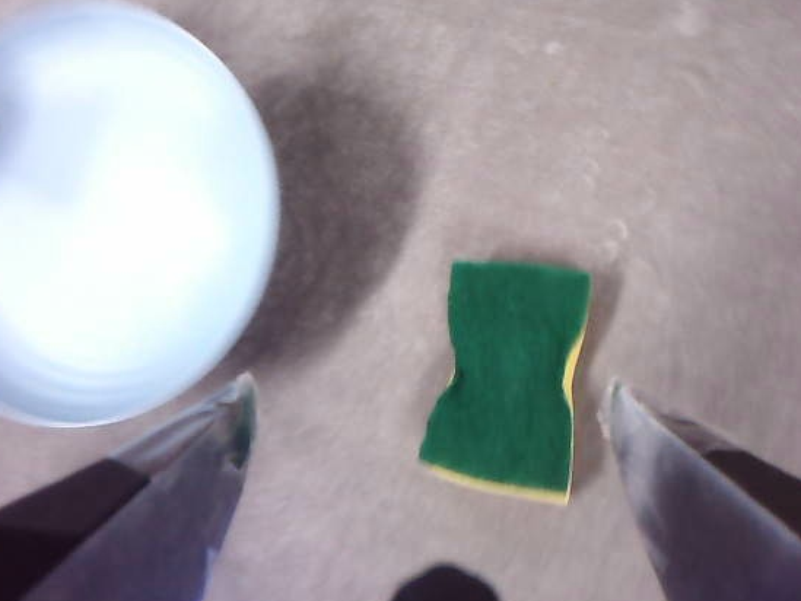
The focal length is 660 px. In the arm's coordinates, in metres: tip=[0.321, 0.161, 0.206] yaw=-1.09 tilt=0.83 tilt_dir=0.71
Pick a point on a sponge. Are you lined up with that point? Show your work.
Sponge: at (521, 308)
Where the gripper would land, going straight down: (531, 498)
Error right in the picture ≈ 0.003 m
Error up in the picture ≈ 0.080 m
Picture right, in the arm's axes = (cos(yaw), sin(yaw)) = (cos(-1.09), sin(-1.09)) = (0.462, -0.887)
Picture up, in the arm's axes = (-sin(yaw), cos(yaw)) = (0.887, 0.462)
Move = error right × picture right + error up × picture up = 0.003 × (0.462, -0.887) + 0.080 × (0.887, 0.462) = (0.072, 0.034) m
Goal = tip + move = (0.321, 0.161) + (0.072, 0.034) = (0.393, 0.195) m
Length of the move = √(0.072² + 0.034²) = 0.080 m
Lined up (within 0.02 m)? 0.080 ≥ 0.02, so no
